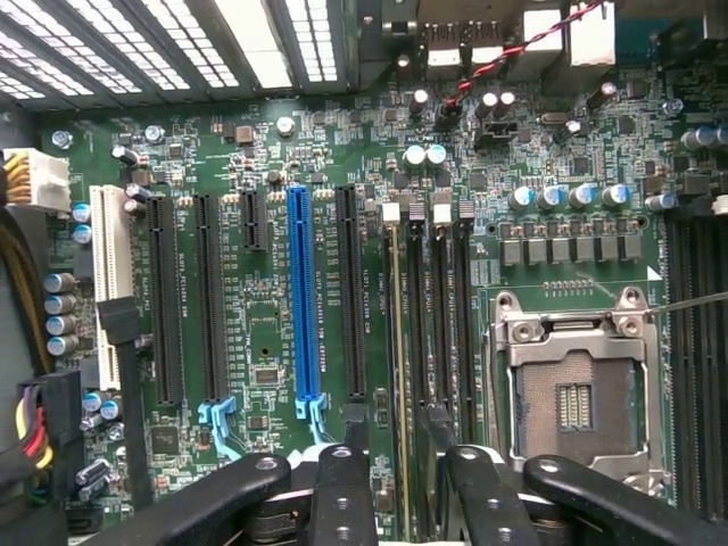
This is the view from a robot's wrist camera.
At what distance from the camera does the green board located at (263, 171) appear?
198 millimetres or so.
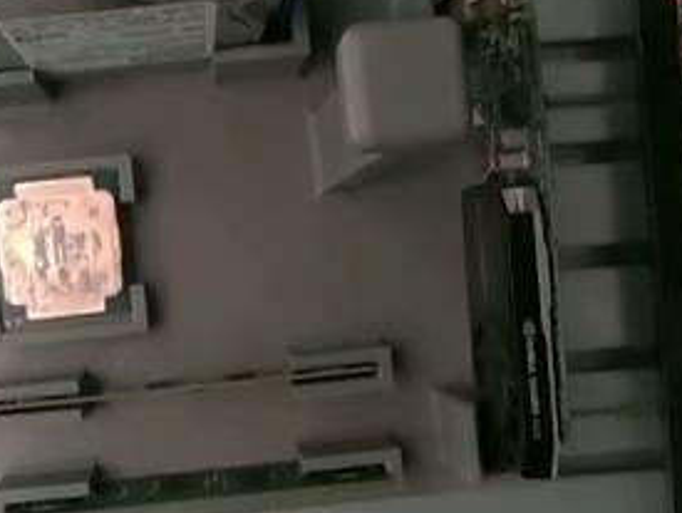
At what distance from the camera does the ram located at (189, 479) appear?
353 millimetres or so.
